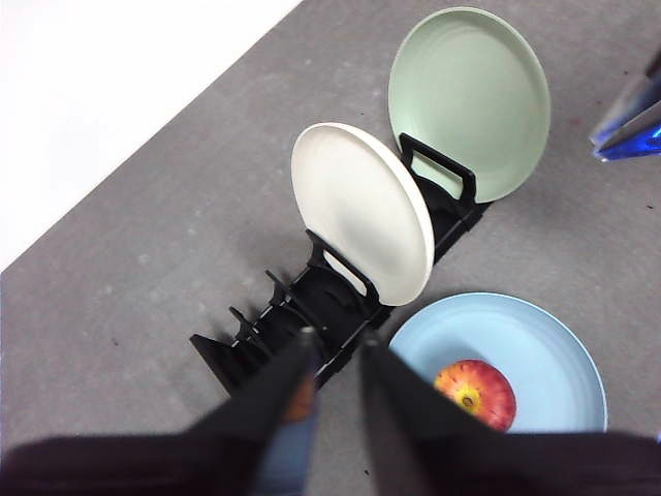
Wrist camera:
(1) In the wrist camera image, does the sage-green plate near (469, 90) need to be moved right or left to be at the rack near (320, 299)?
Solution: Left.
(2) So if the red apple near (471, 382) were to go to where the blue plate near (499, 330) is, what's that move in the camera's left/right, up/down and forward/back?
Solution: Right by 4.7 cm, then up by 3.3 cm, then forward by 6.9 cm.
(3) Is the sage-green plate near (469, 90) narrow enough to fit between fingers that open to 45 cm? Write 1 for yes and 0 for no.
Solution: 1
